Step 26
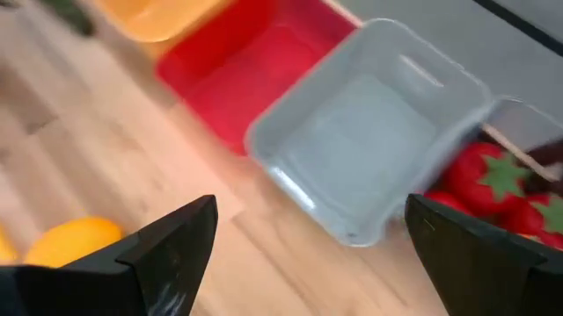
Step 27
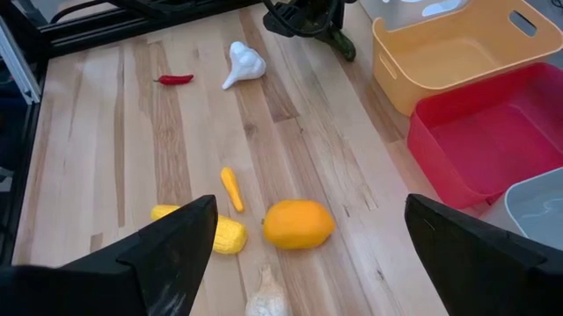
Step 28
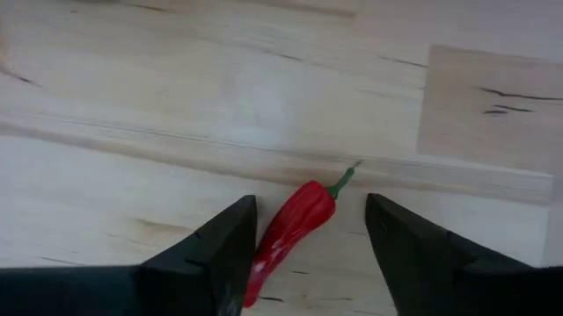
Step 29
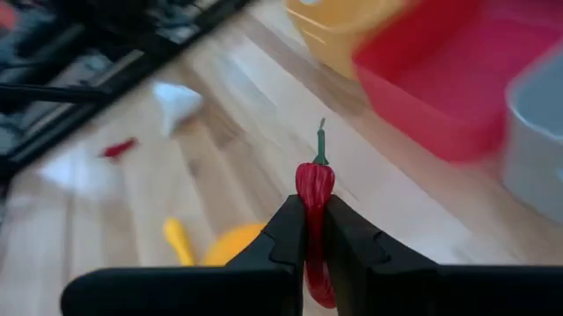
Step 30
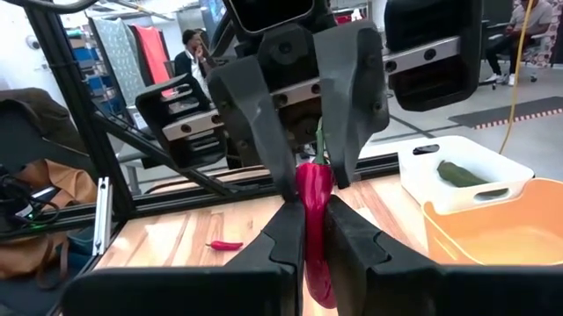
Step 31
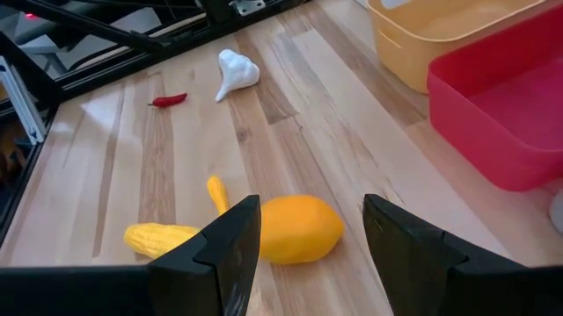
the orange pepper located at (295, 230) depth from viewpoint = 213 mm
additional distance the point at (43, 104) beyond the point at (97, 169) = 141 mm
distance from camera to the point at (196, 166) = 351 mm
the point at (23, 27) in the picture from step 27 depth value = 480 mm
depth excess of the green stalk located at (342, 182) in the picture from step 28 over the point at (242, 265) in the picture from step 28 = 25 mm
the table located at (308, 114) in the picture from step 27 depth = 417 mm
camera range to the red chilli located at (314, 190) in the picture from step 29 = 102 mm
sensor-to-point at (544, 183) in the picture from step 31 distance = 227 mm
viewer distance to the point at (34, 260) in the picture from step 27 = 348 mm
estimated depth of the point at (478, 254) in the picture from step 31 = 62 mm
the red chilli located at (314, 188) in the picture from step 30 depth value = 100 mm
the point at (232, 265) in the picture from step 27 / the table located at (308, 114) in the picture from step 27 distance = 228 mm
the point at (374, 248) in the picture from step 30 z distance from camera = 65 mm
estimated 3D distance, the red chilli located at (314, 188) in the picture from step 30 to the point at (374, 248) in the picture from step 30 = 38 mm
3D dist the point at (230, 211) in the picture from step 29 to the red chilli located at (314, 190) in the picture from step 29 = 205 mm
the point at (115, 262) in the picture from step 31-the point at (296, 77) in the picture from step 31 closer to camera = The point at (115, 262) in the picture from step 31
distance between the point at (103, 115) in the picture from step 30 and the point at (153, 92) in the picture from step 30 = 455 mm
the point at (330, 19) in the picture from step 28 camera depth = 113 mm
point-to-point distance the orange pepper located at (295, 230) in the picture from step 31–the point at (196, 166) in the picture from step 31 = 186 mm
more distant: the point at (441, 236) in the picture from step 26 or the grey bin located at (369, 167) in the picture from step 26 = The grey bin located at (369, 167) in the picture from step 26
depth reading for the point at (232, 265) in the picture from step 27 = 324 mm
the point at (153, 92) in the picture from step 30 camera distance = 164 mm
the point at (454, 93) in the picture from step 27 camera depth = 335 mm
